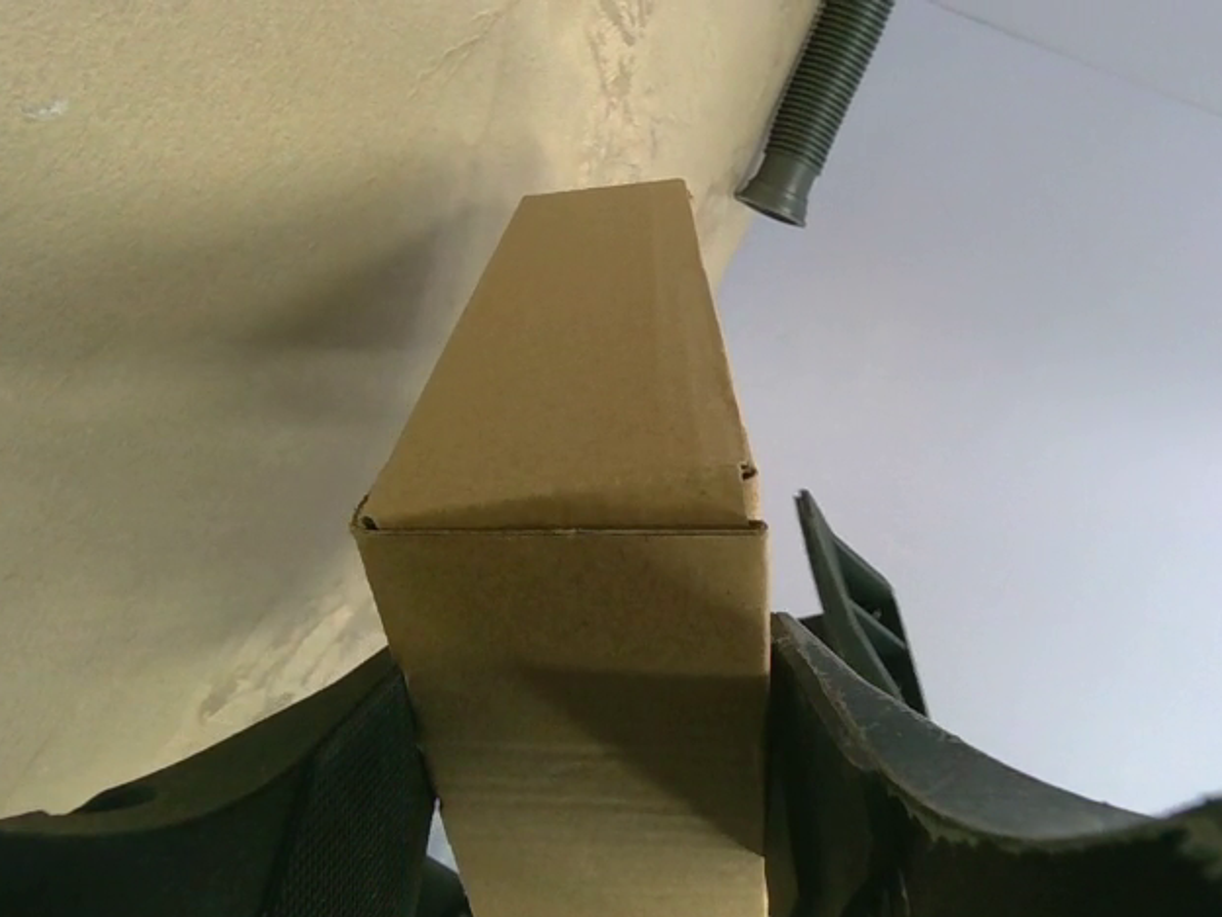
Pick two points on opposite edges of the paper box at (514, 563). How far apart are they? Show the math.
True size ≈ 4.9 cm
Endpoints: (367, 566), (766, 559)
Size in pixels = √((766 - 367)² + (566 - 559)²) = 399 px
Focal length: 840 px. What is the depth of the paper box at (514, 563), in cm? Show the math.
Distance from the camera = focal length × true size / size in pixels = 840 × 4.9 / 399 = 10.3 cm
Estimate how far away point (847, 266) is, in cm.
75.6
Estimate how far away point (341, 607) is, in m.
0.322
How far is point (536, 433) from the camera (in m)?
0.114
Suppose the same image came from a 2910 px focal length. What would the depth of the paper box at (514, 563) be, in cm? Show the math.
Distance from the camera = focal length × true size / size in pixels = 2910 × 4.9 / 399 = 35.7 cm
